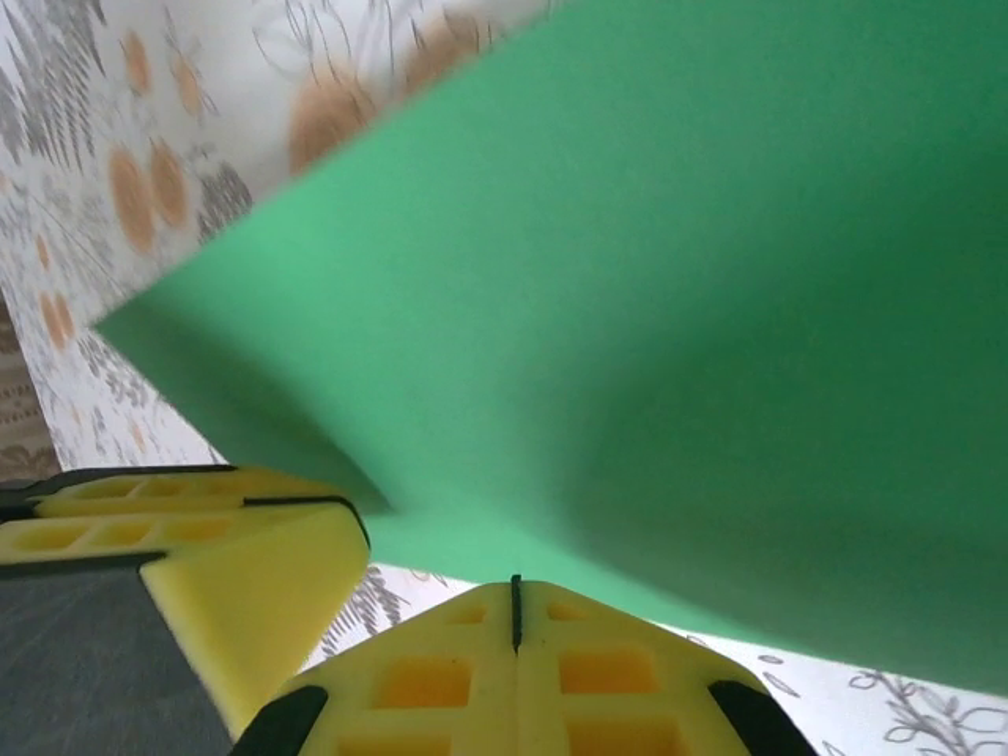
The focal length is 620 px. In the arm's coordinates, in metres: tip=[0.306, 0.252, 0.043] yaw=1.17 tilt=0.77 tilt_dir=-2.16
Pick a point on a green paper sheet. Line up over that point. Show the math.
Green paper sheet: pixel (641, 311)
Going straight down, the gripper lands at: (603, 548)
Error right in the image ≈ 0.008 m
Error up in the image ≈ 0.045 m
Image right, in the arm's axes = (cos(yaw), sin(yaw)) = (cos(1.17), sin(1.17)) = (0.390, 0.921)
Image up, in the arm's axes = (-sin(yaw), cos(yaw)) = (-0.921, 0.390)
Move = error right · image right + error up · image up = 0.008 · (0.390, 0.921) + 0.045 · (-0.921, 0.390) = (-0.038, 0.025) m
Target = tip + move = (0.306, 0.252) + (-0.038, 0.025) = (0.268, 0.277) m
Distance to move = √((-0.038)² + 0.025²) = 0.045 m
Lined up before the move (within 0.02 m)? 0.045 ≥ 0.02, so no
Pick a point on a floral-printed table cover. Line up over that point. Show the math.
Floral-printed table cover: pixel (155, 117)
Going straight down, the gripper lands at: (603, 548)
Error right in the image ≈ -0.185 m
Error up in the image ≈ 0.086 m
Image right, in the arm's axes = (cos(yaw), sin(yaw)) = (cos(1.17), sin(1.17)) = (0.390, 0.921)
Image up, in the arm's axes = (-sin(yaw), cos(yaw)) = (-0.921, 0.390)
Move = error right · image right + error up · image up = -0.185 · (0.390, 0.921) + 0.086 · (-0.921, 0.390) = (-0.151, -0.137) m
Target = tip + move = (0.306, 0.252) + (-0.151, -0.137) = (0.155, 0.115) m
Distance to move = √((-0.151)² + (-0.137)²) = 0.204 m
Lined up before the move (within 0.02 m)? 0.204 ≥ 0.02, so no
